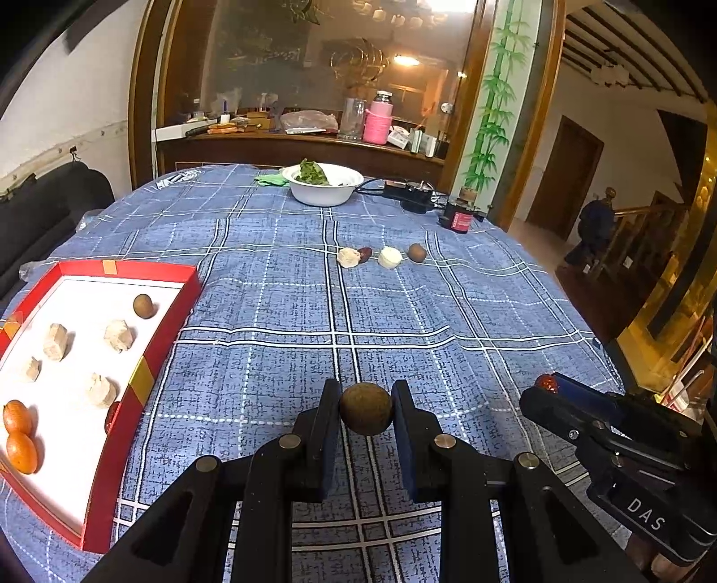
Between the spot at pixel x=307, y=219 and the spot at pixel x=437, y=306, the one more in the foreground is the spot at pixel x=437, y=306.
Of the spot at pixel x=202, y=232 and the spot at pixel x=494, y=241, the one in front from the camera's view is the spot at pixel x=202, y=232.
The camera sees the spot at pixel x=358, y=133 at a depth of 753 millimeters.
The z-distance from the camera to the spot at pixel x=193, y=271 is 225 millimeters.
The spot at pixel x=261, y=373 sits 194 millimeters from the camera.
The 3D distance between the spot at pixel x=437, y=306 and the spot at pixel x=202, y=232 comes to 326 millimeters.
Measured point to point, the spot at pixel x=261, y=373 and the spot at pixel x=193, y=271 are 124 millimeters apart.
